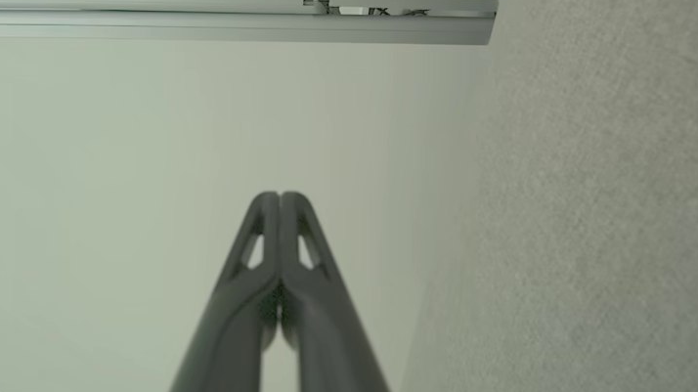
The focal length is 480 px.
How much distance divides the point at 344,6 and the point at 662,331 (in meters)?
0.538

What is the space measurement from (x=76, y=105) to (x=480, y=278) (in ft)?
2.019

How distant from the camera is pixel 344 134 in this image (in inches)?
28.88

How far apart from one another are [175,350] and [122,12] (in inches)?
29.02

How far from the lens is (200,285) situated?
2.972ft

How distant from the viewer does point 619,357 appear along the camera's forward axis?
0.218 m

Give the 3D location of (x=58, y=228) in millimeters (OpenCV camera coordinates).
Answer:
(-524, 59, 799)

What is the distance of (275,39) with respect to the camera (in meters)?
0.639

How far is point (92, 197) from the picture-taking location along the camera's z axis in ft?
2.512

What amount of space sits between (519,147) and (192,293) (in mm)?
772

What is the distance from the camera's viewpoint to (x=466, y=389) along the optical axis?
1.271 feet

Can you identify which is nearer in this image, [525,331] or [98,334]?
[525,331]

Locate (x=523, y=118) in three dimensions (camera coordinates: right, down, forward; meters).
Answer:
(0.106, -0.048, 0.307)

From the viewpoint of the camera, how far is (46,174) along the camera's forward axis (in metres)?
0.730

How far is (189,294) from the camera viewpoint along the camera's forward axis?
0.923m

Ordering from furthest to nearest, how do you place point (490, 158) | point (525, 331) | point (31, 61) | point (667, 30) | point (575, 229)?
1. point (31, 61)
2. point (490, 158)
3. point (525, 331)
4. point (575, 229)
5. point (667, 30)

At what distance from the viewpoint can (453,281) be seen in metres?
0.438

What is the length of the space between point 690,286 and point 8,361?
4.226 feet

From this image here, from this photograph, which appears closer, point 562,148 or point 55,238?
point 562,148

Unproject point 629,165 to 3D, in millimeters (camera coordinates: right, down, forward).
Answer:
(116, -13, 213)

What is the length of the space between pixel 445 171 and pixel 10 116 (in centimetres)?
68.7

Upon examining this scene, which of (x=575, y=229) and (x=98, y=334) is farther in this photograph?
(x=98, y=334)

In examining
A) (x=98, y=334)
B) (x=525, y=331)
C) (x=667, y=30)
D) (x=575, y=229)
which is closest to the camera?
(x=667, y=30)
